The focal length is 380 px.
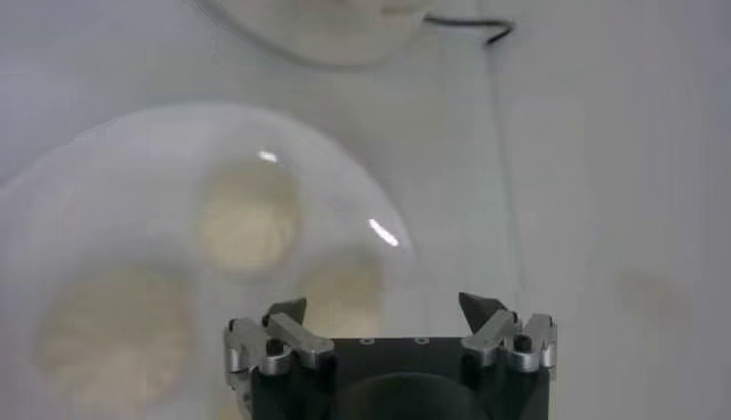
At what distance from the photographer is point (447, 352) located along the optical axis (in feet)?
0.504

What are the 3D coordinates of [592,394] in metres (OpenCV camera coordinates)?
(0.242, 0.191, 0.402)

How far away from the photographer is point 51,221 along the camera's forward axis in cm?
22.2

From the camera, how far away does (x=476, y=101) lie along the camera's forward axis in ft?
1.630

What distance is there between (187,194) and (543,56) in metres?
0.448

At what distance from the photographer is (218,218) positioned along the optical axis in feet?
0.932

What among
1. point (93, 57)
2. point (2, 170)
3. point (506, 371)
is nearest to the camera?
point (506, 371)

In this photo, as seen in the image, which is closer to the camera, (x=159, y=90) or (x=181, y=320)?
(x=181, y=320)

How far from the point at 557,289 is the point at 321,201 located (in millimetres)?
303

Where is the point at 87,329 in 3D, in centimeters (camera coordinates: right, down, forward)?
(-17.2, 6.9, 22.8)

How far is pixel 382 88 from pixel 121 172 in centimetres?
26.6

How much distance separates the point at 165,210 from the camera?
0.265 m

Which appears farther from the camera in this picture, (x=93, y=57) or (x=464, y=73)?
(x=464, y=73)

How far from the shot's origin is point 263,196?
30.5cm

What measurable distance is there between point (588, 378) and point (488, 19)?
481 mm

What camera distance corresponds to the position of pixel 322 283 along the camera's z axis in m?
0.319

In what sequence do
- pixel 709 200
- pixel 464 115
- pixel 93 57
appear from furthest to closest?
1. pixel 464 115
2. pixel 709 200
3. pixel 93 57

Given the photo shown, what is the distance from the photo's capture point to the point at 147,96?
28.0 cm

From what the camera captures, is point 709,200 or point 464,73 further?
point 464,73

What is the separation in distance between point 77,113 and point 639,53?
50.6 cm

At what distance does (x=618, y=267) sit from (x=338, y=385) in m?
0.371

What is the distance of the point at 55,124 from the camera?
246 mm

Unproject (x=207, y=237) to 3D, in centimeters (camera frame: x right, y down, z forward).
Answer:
(-11.9, 1.6, 27.8)
